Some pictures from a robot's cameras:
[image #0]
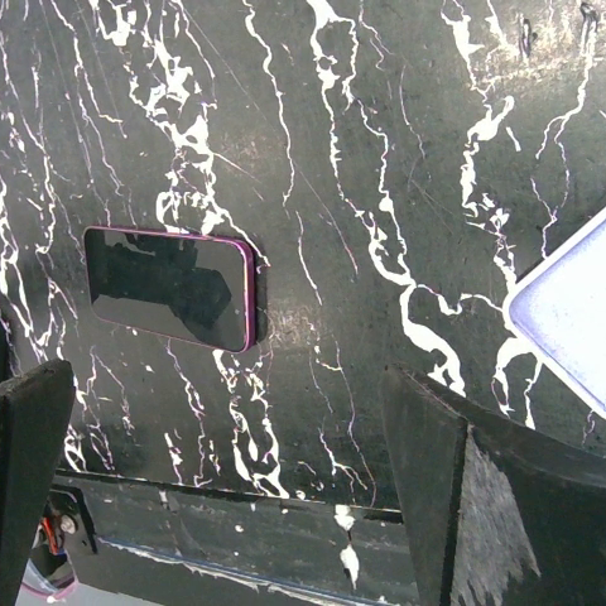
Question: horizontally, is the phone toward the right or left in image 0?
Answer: left

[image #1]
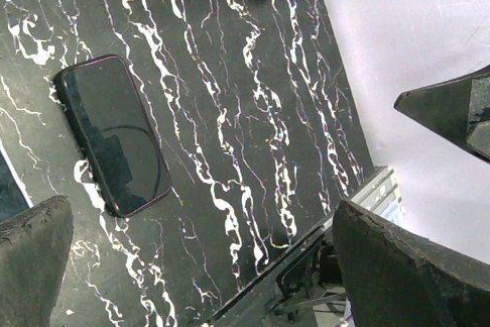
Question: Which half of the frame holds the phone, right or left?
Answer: left

